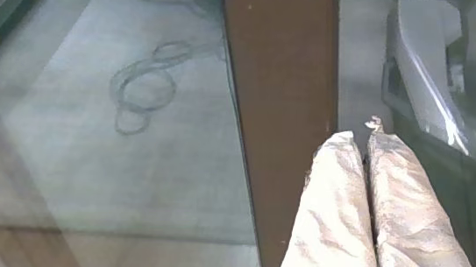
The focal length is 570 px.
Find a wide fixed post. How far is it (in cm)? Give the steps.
Pixel: (274, 38)
Opposite edges: (234, 80), (337, 68)
Size in pixels = √((337 − 234)² + (80 − 68)²) = 104 px
True size ≈ 9.2 cm
Distance from the camera = focal length × true size ÷ size in pixels = 570 × 9.2 ÷ 104 = 50.4 cm
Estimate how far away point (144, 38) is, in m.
0.537
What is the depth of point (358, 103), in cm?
58.3
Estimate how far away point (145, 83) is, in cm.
57.9
